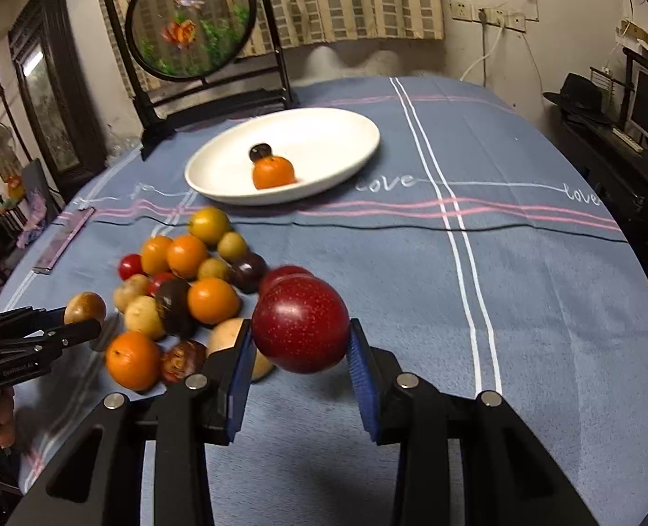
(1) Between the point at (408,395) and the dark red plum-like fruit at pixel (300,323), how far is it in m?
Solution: 0.044
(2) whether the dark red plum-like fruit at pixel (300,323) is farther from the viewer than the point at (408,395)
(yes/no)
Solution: Yes.
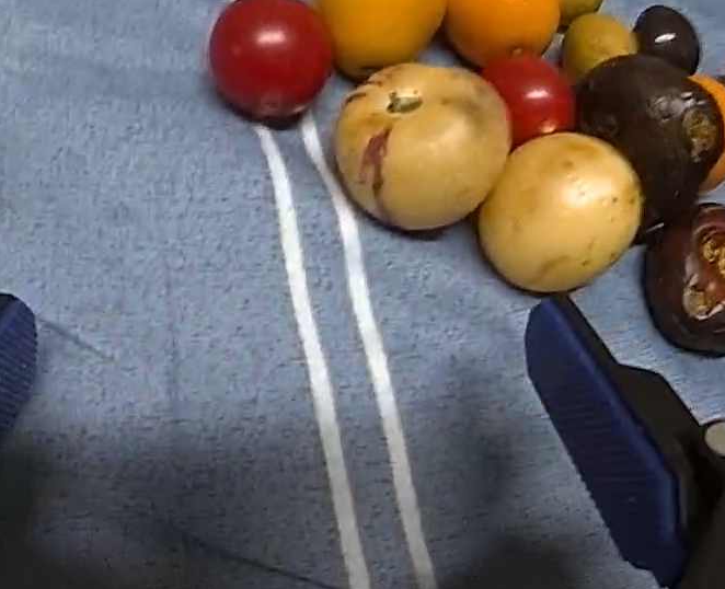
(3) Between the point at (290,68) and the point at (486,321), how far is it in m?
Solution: 0.075
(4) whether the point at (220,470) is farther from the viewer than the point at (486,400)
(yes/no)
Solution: No.
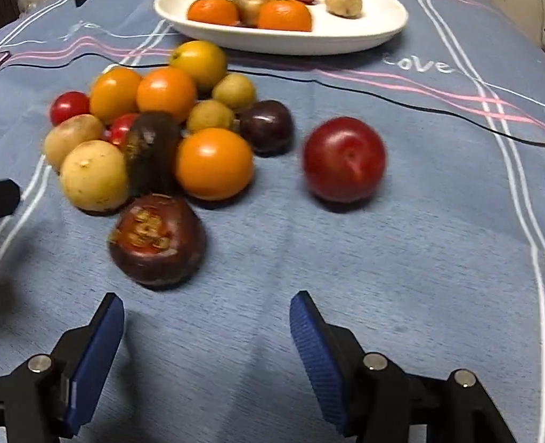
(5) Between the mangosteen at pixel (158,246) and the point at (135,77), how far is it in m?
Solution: 0.130
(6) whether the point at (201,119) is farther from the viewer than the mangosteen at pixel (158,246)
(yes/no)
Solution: Yes.
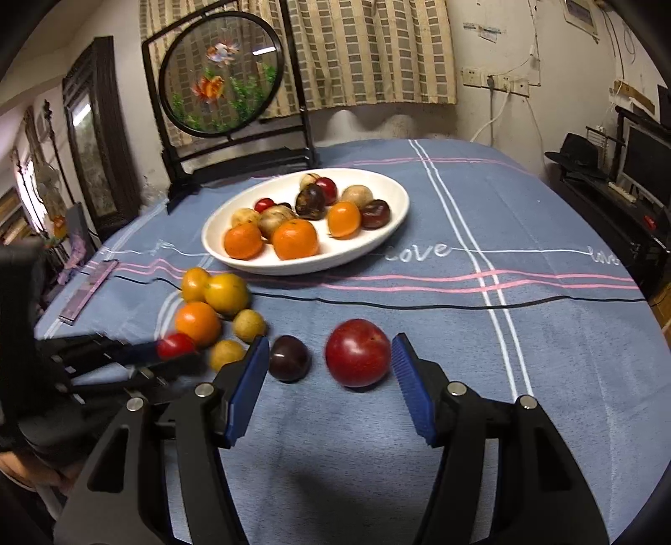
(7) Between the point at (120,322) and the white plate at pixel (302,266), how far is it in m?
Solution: 0.243
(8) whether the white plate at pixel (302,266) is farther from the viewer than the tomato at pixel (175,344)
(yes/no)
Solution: Yes.
